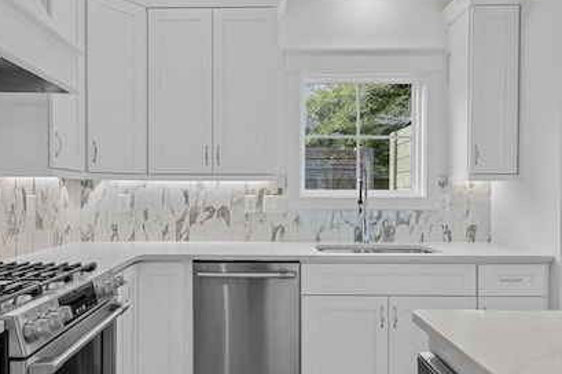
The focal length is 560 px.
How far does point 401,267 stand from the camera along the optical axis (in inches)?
124

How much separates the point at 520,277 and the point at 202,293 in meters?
1.78

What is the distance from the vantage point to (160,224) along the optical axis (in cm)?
374

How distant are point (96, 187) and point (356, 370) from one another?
6.72 feet

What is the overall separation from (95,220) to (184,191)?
632 millimetres

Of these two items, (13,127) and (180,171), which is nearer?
(13,127)

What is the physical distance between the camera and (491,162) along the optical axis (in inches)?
137

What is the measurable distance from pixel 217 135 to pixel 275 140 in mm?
361

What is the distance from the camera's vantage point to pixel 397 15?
388cm

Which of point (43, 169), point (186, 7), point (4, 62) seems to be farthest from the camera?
point (186, 7)

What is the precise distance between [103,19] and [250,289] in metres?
1.78

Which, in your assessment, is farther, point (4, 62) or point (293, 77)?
point (293, 77)

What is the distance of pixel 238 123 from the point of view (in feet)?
11.4

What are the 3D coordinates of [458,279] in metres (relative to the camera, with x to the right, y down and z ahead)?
(0.99, 0.52, 3.15)

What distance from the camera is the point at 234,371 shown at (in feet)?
10.2

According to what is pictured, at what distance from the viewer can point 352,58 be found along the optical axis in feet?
12.7

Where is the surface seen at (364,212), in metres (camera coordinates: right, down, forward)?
(0.55, 0.17, 3.70)

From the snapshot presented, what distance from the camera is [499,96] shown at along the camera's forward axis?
350 centimetres

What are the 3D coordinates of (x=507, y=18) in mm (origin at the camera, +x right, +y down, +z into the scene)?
(1378, -1024, 3493)

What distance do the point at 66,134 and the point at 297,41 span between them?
172 centimetres

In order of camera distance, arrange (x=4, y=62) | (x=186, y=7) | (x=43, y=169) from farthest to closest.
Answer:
(x=186, y=7)
(x=43, y=169)
(x=4, y=62)

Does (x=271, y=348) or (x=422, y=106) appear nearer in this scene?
(x=271, y=348)

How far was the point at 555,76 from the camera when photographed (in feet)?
10.2
